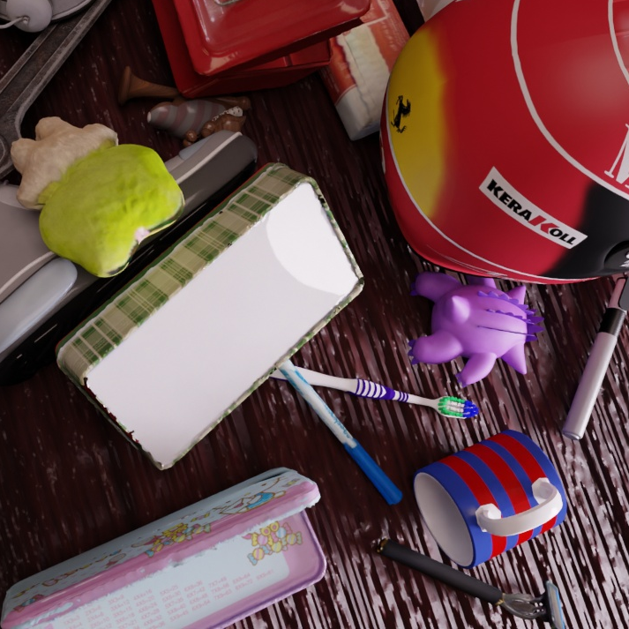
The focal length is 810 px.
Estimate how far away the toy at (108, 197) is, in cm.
50.5
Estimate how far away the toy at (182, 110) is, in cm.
61.3
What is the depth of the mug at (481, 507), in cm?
56.2
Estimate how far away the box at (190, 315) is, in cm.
55.3
